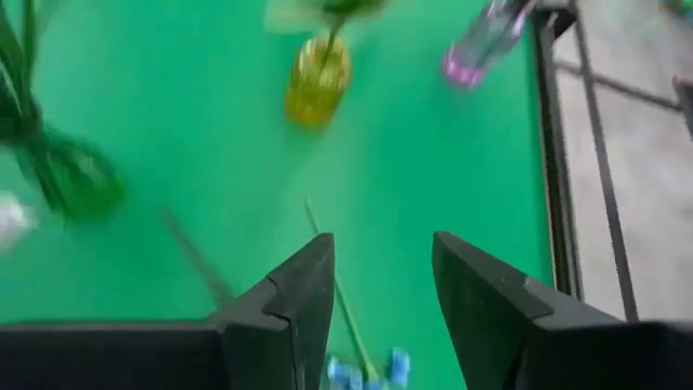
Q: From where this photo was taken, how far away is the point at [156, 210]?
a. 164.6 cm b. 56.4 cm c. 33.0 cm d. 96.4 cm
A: c
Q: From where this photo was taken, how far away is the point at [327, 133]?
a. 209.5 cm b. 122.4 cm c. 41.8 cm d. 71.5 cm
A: c
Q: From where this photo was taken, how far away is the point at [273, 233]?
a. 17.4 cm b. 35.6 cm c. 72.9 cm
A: b
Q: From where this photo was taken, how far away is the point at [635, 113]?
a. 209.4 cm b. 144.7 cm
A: a
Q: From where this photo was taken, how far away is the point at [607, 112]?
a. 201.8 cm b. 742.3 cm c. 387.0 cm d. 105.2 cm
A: a
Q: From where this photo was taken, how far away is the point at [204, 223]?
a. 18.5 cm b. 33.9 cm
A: b
